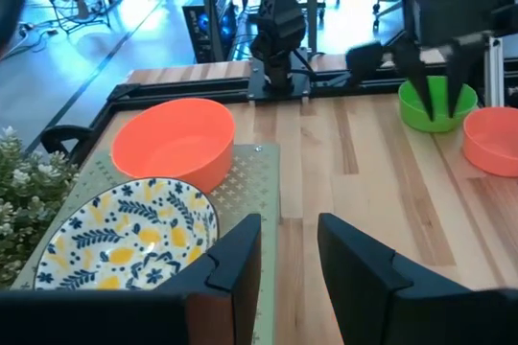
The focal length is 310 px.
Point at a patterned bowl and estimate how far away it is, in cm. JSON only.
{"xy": [140, 231], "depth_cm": 25.2}
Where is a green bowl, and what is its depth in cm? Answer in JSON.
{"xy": [412, 113], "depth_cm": 51.5}
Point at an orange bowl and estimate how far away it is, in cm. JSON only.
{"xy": [175, 142], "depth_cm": 35.5}
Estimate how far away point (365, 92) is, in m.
0.62
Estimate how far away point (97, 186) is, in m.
0.32
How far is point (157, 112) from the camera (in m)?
0.34
